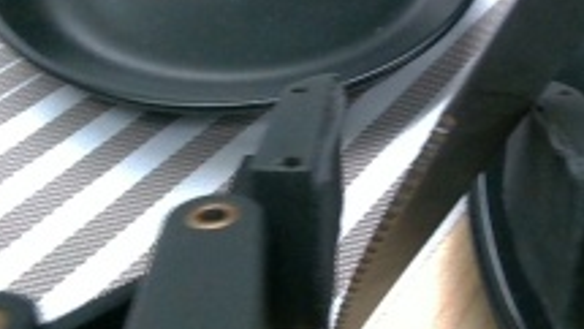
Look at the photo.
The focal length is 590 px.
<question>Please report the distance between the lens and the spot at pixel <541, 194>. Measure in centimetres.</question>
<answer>8 centimetres, roughly.</answer>
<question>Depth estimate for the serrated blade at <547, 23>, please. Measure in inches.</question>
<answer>Maybe 3 inches.</answer>
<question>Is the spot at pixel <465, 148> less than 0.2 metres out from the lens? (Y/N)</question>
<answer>Y</answer>
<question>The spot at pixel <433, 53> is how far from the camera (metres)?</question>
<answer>Approximately 0.24 metres.</answer>
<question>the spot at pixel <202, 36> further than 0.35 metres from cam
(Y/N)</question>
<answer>N</answer>
